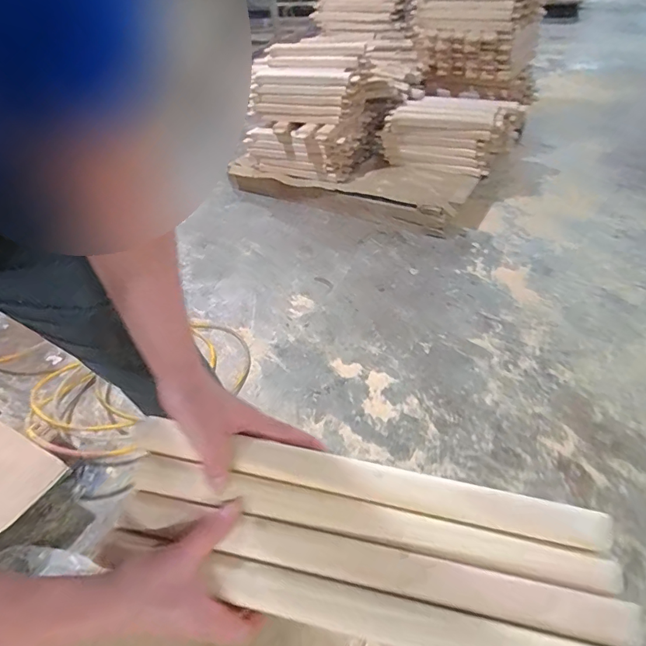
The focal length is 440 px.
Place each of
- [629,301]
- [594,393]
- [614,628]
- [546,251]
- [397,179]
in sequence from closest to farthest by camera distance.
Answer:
1. [614,628]
2. [594,393]
3. [629,301]
4. [546,251]
5. [397,179]

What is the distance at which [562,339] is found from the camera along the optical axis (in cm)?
110.5

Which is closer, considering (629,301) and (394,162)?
(629,301)

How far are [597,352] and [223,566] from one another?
1032 mm

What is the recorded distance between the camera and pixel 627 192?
1606 mm

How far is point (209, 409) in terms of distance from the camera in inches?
15.91

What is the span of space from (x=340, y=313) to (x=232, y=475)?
0.920 m

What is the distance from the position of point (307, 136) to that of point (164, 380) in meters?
1.323

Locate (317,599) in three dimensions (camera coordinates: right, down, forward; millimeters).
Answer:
(-3, 212, 342)

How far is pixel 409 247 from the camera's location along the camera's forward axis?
58.12 inches

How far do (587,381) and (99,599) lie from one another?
40.84 inches

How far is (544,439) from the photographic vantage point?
3.010 ft

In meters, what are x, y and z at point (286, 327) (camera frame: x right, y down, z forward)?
(-0.103, 0.010, 1.266)

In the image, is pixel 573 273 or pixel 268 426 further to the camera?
pixel 573 273

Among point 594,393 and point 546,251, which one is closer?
point 594,393

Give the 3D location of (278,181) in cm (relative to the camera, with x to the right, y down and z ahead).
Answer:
(-17.2, -54.8, 170.9)

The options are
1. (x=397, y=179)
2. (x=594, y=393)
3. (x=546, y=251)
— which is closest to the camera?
(x=594, y=393)

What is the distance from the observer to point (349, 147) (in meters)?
1.591

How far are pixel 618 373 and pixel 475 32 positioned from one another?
4.221 feet

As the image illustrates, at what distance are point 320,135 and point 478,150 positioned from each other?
55.7 cm

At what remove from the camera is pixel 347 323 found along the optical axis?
1.251 meters

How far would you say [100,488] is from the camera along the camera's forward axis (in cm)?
97.5

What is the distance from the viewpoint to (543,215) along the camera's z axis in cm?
153.7
